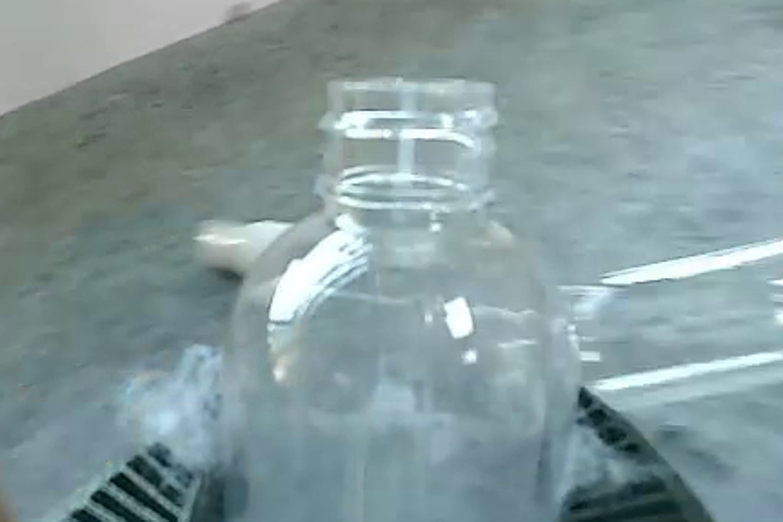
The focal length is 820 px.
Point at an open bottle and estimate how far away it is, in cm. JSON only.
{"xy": [398, 321], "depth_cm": 10.2}
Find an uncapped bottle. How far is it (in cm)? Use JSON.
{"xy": [389, 393], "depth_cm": 10.1}
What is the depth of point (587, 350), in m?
0.256
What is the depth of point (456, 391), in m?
0.101
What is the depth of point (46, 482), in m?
0.257
